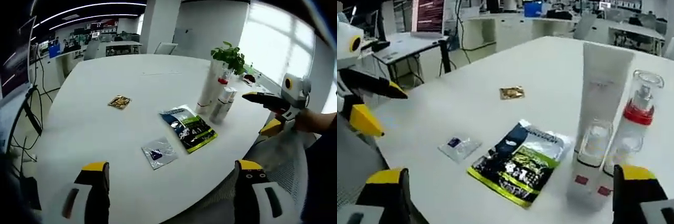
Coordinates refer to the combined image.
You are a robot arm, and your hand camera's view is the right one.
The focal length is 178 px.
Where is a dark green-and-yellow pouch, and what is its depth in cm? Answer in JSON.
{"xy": [522, 162], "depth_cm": 26.9}
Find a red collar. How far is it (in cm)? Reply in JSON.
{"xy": [635, 116], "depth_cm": 15.7}
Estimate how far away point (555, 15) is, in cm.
257.9
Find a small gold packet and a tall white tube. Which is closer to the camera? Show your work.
Small gold packet: pixel (512, 92), depth ≈ 49.2 cm
Tall white tube: pixel (604, 86), depth ≈ 18.4 cm
Comparison: 18.4 < 49.2
Closer to the camera: tall white tube
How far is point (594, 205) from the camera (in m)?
0.18
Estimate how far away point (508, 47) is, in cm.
308.7
